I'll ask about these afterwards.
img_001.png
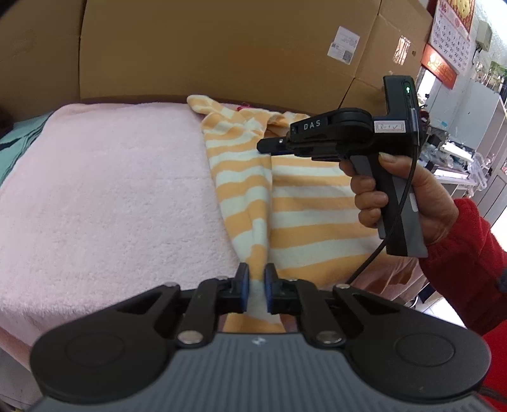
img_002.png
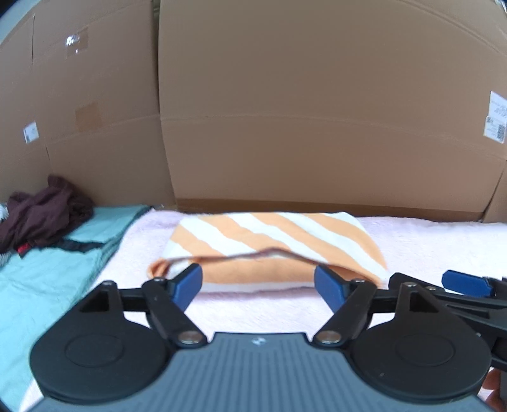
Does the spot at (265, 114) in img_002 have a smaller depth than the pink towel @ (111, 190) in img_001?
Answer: No.
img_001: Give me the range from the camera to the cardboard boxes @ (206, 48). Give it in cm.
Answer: Approx. 40.0cm.
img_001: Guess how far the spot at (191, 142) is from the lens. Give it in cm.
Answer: Approx. 34.5cm.
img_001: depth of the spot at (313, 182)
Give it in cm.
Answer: Approx. 33.1cm.
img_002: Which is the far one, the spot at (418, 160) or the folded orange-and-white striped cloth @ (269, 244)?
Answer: The spot at (418, 160).
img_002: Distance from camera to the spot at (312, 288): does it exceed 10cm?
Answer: Yes.
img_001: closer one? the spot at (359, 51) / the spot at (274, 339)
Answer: The spot at (274, 339).
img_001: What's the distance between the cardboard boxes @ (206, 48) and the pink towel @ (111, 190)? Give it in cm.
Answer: Approx. 36.5cm.
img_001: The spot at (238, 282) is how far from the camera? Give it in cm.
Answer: Approx. 10.6cm.
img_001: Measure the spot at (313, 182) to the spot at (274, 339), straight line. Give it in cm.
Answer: Approx. 29.0cm.
